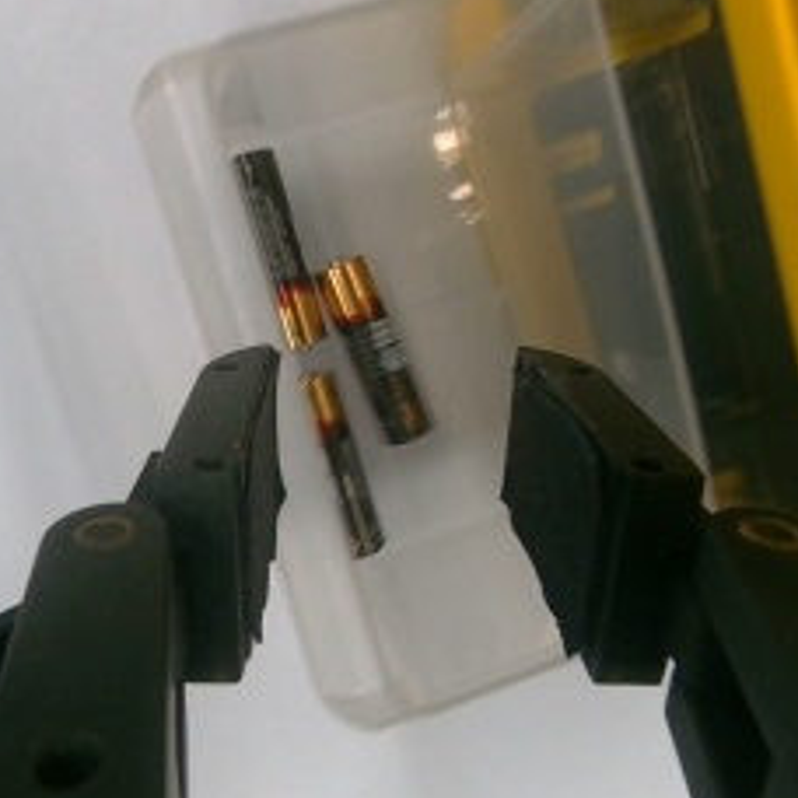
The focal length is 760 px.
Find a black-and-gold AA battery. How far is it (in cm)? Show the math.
Position in the image: (348, 288)
Edge pixels: (336, 261), (410, 439)
Size in the image = sqrt((410 - 336)**2 + (439 - 261)**2) = 193 px
Real size ~ 5.3 cm
Depth = focal length * real size / size in the image = 760 * 5.3 / 193 = 20.9 cm
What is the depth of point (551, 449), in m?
0.094
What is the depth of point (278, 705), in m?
0.238
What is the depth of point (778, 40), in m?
0.116
